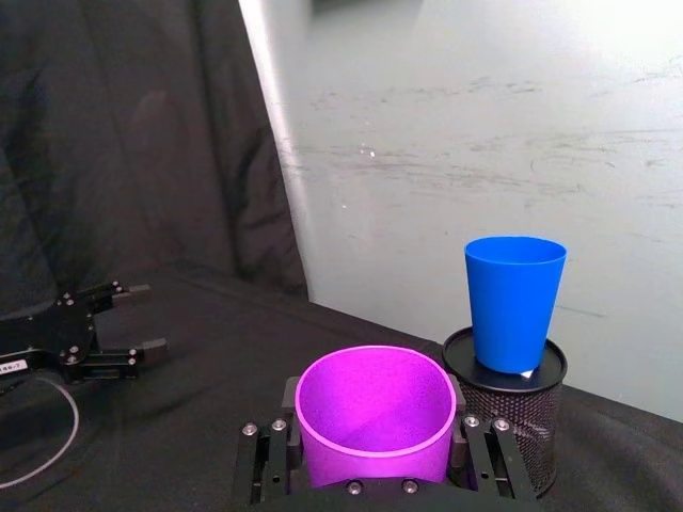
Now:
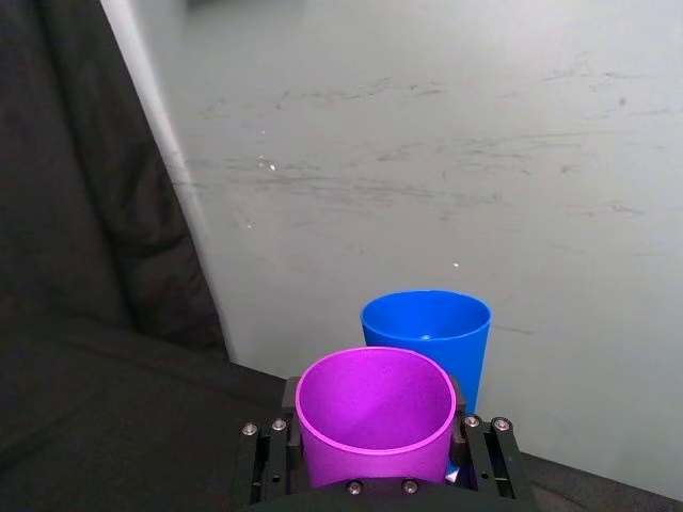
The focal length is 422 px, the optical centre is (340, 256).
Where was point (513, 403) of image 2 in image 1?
[580, 383]
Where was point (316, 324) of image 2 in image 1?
[396, 299]
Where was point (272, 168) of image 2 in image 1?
[372, 154]
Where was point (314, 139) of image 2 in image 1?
[413, 130]
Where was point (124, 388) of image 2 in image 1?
[249, 319]
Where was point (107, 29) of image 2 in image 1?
[243, 31]
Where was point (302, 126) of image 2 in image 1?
[403, 118]
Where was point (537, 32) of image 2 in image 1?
[633, 37]
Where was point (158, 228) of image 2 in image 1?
[265, 203]
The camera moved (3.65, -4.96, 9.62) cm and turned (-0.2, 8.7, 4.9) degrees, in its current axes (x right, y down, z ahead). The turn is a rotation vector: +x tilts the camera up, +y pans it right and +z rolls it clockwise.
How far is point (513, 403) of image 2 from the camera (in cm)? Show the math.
In image 1: (580, 383)
Lens distortion: small
With the camera's turn undone = (580, 383) rotated by (0.2, -8.7, -4.9) degrees = (510, 356)
Parallax in y = 356 - 403 = -47 px
Pixels from centre = 356 - 256 = 100 px
Depth = (focal length * move down - pixels from centre * move ahead) / parallax = (422 * (-4.96) - 100 * 9.62) / (-47) = (-2093.12 - 962) / (-47) = -3055.12 / (-47) = 65.0 cm
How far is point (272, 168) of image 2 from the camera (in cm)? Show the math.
In image 1: (372, 154)
Lens distortion: small
With the camera's turn undone = (372, 154) rotated by (0.2, -8.7, -4.9) degrees = (299, 153)
Parallax in x = 299 - 272 = 27 px
Pixels from centre = 299 - 340 = -41 px
Depth = (focal length * move right - pixels from centre * move ahead) / parallax = (422 * 3.65 - (-41) * 9.62) / 27 = (1540.3 - (-394.42)) / 27 = 1934.72 / 27 = 71.7 cm
